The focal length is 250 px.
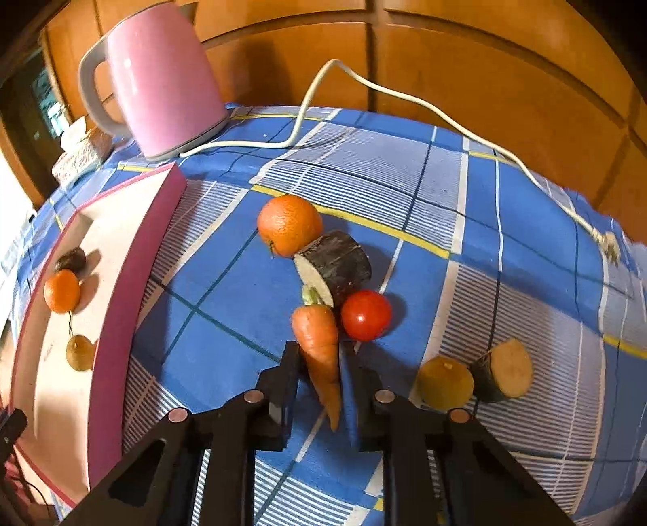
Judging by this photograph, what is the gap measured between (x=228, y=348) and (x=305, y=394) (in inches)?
1.91

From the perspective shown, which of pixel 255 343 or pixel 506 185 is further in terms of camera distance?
pixel 506 185

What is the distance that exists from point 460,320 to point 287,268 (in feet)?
0.359

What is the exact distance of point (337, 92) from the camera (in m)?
0.286

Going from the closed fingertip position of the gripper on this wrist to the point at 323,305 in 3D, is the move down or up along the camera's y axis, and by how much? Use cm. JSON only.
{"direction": "up", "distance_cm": 2.5}

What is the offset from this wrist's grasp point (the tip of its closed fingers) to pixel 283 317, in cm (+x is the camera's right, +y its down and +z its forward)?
(-2.0, -1.7, 0.6)

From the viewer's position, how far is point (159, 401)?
0.108 m

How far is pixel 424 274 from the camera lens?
0.144 metres

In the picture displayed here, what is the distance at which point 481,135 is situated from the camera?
237 mm

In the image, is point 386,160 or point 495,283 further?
point 386,160

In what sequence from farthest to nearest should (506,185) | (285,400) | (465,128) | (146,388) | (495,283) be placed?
(465,128) → (506,185) → (495,283) → (146,388) → (285,400)

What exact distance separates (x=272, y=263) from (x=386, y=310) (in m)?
0.077

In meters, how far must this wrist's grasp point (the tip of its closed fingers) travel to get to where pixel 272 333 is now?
0.027

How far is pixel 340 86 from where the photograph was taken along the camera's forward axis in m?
0.276

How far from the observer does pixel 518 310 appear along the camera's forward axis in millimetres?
124

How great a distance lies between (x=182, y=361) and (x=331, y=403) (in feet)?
0.280

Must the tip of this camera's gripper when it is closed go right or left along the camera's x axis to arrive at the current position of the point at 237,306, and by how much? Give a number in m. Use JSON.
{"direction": "left", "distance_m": 0.048}

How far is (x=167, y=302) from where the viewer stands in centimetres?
14.2

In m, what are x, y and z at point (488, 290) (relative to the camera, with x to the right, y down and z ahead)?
(0.111, 0.005, 0.135)

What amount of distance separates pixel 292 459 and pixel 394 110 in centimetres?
38.6

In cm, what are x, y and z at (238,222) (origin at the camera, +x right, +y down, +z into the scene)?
(-5.9, -4.4, 17.5)

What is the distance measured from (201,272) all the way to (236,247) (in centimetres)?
2.9

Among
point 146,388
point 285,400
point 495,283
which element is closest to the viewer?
point 285,400

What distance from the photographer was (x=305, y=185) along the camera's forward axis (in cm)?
19.2

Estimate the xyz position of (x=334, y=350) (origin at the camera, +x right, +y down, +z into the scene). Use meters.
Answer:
(0.007, 0.032, 0.112)

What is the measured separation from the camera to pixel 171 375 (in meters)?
0.117
